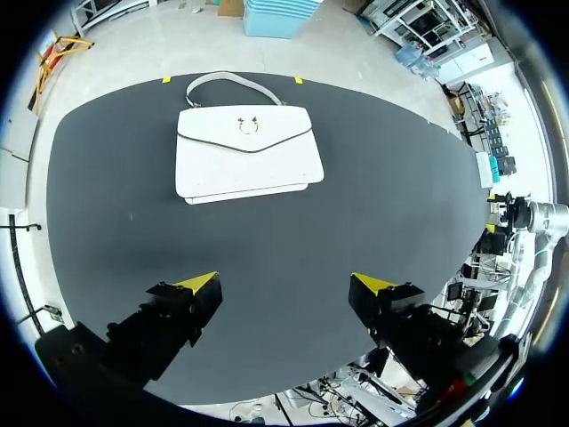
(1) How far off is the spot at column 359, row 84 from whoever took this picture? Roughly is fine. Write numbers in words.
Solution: one thousand four hundred seventy-one millimetres
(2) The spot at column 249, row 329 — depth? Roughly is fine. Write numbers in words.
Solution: two hundred seventy-six millimetres
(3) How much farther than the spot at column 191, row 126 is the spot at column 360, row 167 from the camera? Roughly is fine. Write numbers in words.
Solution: one hundred fifty-eight millimetres
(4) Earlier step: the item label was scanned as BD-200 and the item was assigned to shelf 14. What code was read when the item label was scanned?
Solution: The item label was scanned as BD-200.
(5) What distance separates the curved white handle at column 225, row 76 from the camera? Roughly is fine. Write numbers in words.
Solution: two hundred sixty-nine millimetres
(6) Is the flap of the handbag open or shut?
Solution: The flap of the handbag is shut.
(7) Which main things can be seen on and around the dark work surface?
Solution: Handbag, two gripper jaws, robot equipment, blue bins
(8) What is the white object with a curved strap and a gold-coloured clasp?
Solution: A handbag
